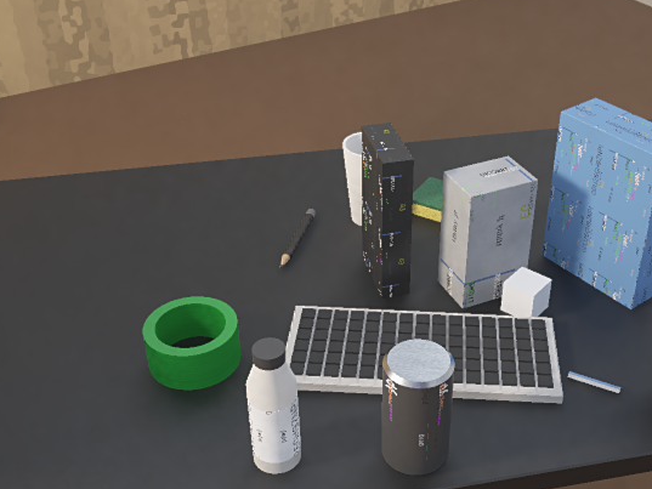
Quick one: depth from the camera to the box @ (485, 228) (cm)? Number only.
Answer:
101.0
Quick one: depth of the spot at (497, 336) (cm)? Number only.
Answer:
100.0
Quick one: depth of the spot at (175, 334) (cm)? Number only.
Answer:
102.7
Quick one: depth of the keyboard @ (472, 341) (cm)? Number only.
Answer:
99.0
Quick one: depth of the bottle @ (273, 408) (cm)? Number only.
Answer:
81.8
